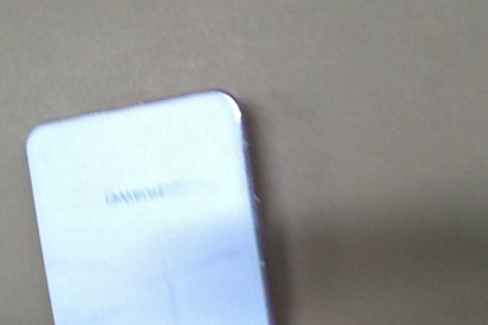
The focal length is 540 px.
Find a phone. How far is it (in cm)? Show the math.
Location: (146, 197)
Endpoints: (43, 254), (257, 222)
Apparent size = √((257 - 43)² + (254 - 222)²) = 216 px
Actual size ≈ 7.4 cm
Distance = focal length · actual size / apparent size = 540 · 7.4 / 216 = 18.5 cm
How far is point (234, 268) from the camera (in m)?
0.169
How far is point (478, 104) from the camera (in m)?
0.171
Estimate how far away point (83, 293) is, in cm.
18.0
